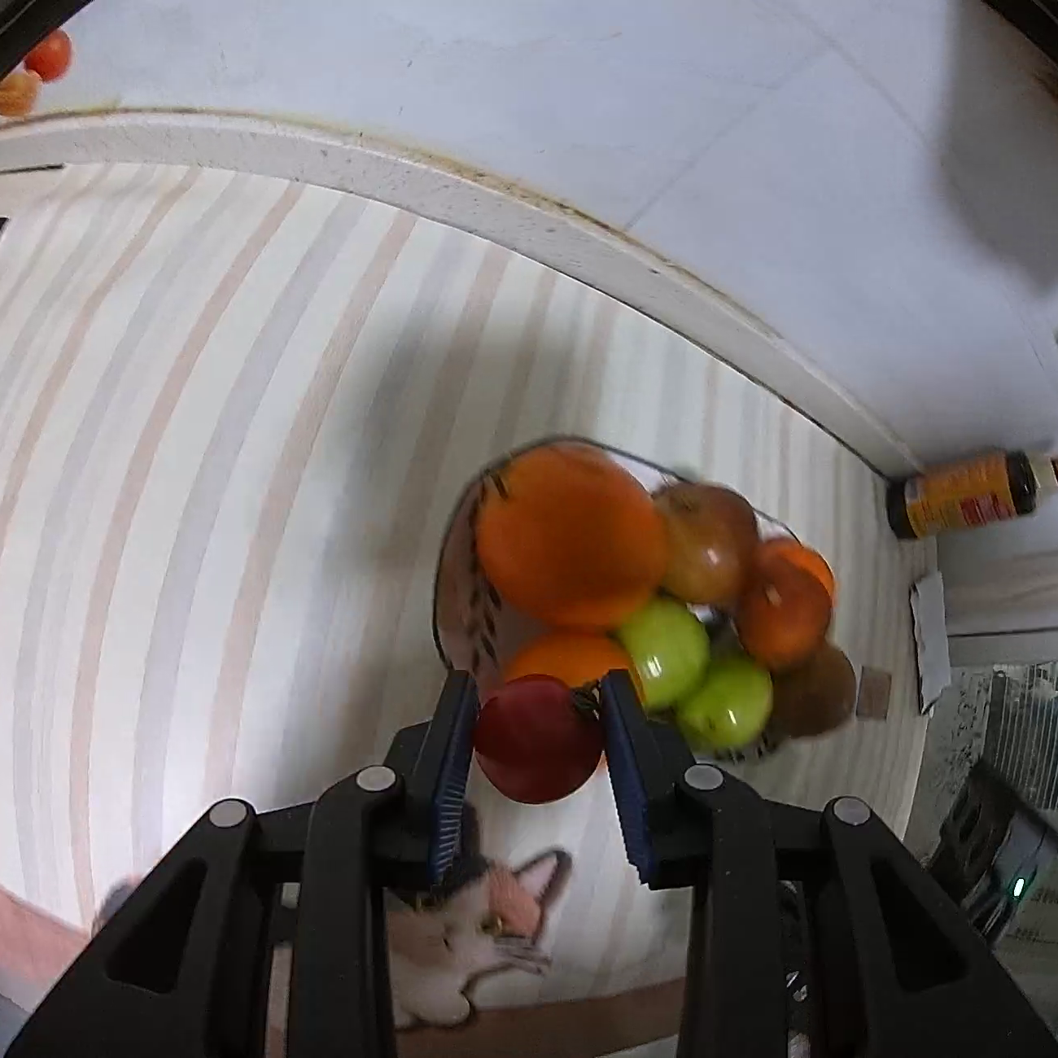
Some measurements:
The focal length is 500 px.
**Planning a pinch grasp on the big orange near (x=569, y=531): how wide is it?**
81 mm

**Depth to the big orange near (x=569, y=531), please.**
183 mm

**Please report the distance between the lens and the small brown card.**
389 mm

